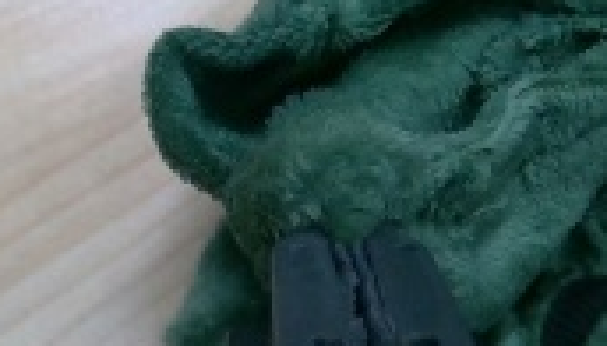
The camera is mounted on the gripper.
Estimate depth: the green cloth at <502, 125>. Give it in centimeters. 12
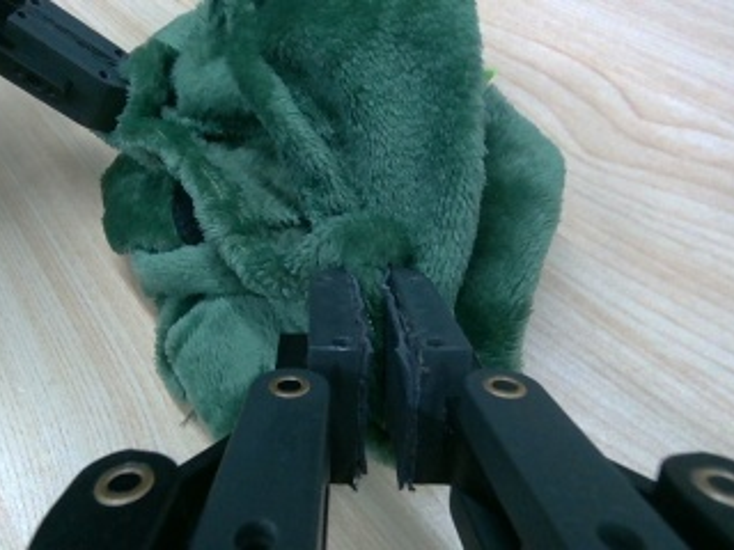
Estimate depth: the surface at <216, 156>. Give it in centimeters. 14
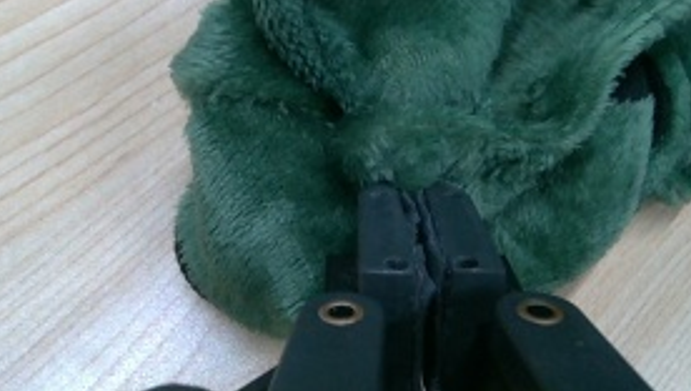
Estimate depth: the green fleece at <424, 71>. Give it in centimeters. 10
